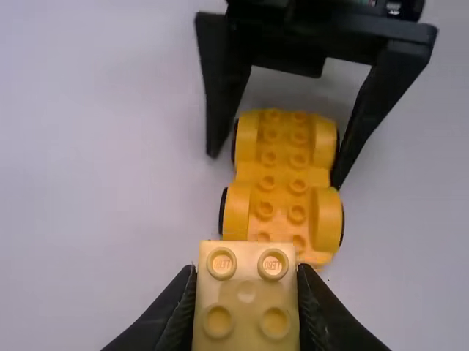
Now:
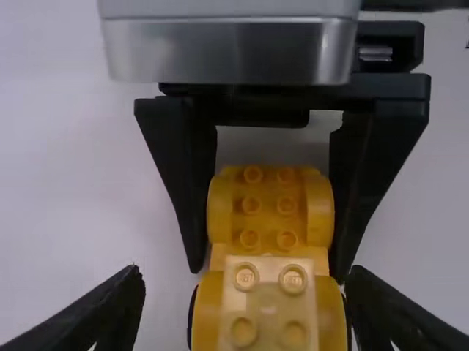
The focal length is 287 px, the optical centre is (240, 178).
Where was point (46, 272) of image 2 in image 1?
[118, 141]
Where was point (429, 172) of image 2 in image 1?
[441, 159]
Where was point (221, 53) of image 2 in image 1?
out of view
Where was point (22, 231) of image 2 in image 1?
[107, 110]
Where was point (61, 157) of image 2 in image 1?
[148, 70]
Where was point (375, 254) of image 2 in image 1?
[373, 202]
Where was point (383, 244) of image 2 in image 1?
[382, 197]
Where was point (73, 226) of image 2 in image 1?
[145, 117]
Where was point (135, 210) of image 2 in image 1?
[194, 119]
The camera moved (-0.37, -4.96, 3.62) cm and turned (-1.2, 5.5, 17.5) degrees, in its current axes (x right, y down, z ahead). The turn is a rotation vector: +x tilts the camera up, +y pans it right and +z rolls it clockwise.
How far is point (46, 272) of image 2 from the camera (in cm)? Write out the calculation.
Match in image 1: (118, 141)
Lens distortion: small
Without the rotation = (118, 141) rotated by (1.2, -5.5, -17.5) degrees = (77, 178)
Shift in y = 178 - 272 = -94 px
Pixels from centre = 178 - 178 = 0 px
Depth = (focal length * move down - pixels from centre * move ahead) / shift = (287 * (-4.96) - 0 * 3.62) / (-94) = (-1423.52 - 0) / (-94) = -1423.52 / (-94) = 15.1 cm
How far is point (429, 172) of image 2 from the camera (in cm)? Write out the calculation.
Match in image 1: (441, 159)
Lens distortion: small
Without the rotation = (441, 159) rotated by (1.2, -5.5, -17.5) degrees = (389, 102)
Shift in y = 102 - 172 = -70 px
Pixels from centre = 102 - 178 = -76 px
Depth = (focal length * move down - pixels from centre * move ahead) / shift = (287 * (-4.96) - (-76) * 3.62) / (-70) = (-1423.52 - (-275.12)) / (-70) = -1148.4 / (-70) = 16.4 cm
